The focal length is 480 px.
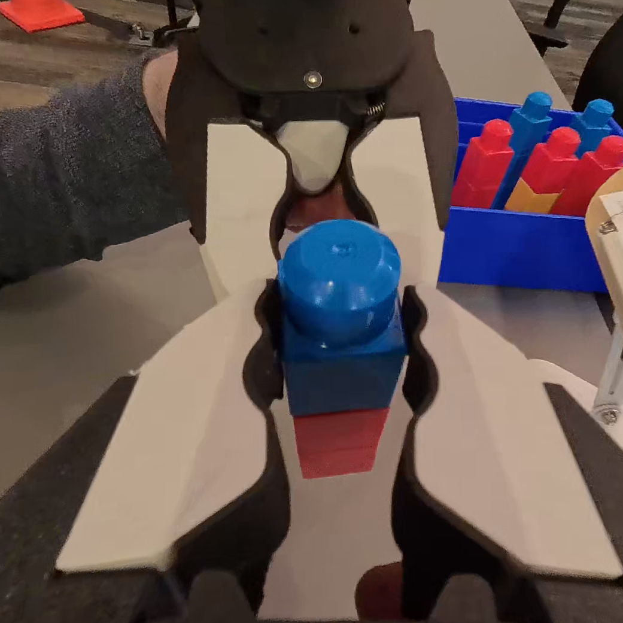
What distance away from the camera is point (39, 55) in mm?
2314

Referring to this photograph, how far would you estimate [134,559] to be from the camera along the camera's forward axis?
0.062 meters

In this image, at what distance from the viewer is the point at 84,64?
230.8cm

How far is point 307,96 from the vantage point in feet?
0.542

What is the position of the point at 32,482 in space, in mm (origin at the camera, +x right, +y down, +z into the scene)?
(-41, 25, 73)

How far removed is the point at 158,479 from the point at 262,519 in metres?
0.017

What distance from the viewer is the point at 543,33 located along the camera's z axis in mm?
1384

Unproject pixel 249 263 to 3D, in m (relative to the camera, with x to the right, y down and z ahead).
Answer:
(-0.019, -0.015, 0.158)

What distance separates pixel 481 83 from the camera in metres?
0.938

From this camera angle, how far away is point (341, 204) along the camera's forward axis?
0.197m

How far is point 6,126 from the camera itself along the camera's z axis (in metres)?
0.336

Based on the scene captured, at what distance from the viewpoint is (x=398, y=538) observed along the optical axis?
2.99 inches

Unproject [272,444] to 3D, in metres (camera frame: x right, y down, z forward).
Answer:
(-0.006, 0.022, 0.077)
